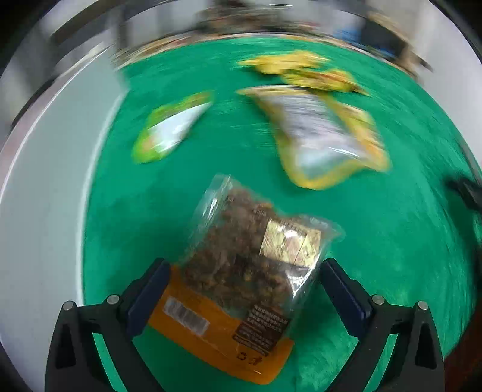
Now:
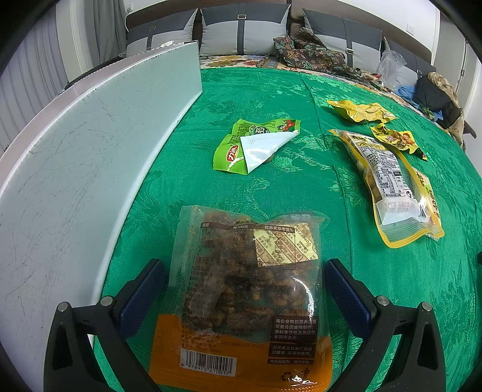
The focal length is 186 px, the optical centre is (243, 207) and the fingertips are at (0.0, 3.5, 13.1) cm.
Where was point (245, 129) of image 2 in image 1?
[162, 116]
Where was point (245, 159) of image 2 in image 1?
[164, 143]
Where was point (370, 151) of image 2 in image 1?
[287, 100]
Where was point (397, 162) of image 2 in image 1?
[324, 103]
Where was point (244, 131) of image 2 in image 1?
[161, 118]
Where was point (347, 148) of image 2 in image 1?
[258, 103]
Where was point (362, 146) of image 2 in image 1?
[278, 96]
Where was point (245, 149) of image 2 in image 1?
[164, 134]
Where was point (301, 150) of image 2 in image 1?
[213, 119]
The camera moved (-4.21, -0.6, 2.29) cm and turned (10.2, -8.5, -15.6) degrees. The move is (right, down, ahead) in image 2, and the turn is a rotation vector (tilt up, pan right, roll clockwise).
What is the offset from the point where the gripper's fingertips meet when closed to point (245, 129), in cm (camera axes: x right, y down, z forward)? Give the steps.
Same point in image 1: (162, 116)
Lens distortion: too large to triangulate
Depth ≈ 18.3 cm
Right of the camera ≈ 0.1 cm
Down from the camera ≈ -8.1 cm
Offset = (right, down, depth) − fingertips = (0.1, -8.1, 18.3) − (0.0, 3.5, 13.1) = (0.1, -11.6, 5.2) cm
Would the fingertips close on that exact spot? no
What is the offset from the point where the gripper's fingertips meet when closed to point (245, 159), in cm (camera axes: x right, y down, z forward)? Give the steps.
Same point in image 1: (164, 143)
Lens distortion: too large to triangulate
Depth ≈ 15.2 cm
Right of the camera = (x − centre x) × depth / focal length = (245 − 243) × 15.2 / 186 = 0.2 cm
Down from the camera = (y − centre y) × depth / focal length = (159 − 207) × 15.2 / 186 = -3.9 cm
Offset = (right, down, depth) − fingertips = (0.2, -3.9, 15.2) − (0.0, 3.5, 13.1) = (0.2, -7.4, 2.1) cm
Would the fingertips close on that exact spot? no
